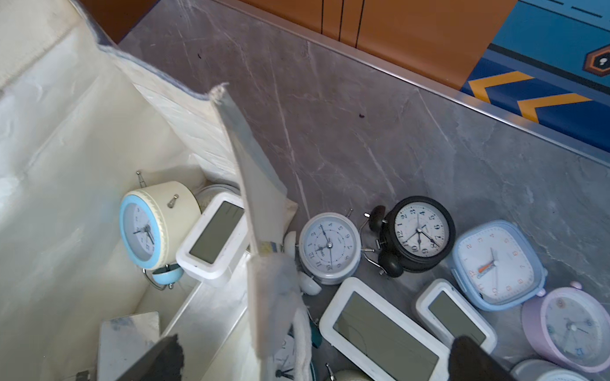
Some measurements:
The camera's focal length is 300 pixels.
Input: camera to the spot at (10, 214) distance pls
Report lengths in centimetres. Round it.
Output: Maybe 22 centimetres.
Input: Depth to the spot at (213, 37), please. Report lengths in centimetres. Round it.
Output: It's 55 centimetres away.
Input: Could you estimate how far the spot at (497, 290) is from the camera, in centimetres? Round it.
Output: I'd estimate 35 centimetres.
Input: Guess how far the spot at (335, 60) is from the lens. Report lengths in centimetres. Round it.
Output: Its depth is about 53 centimetres.
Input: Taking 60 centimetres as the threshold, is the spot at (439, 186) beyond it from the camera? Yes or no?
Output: no
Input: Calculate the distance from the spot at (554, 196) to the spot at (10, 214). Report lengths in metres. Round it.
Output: It's about 0.61 metres.
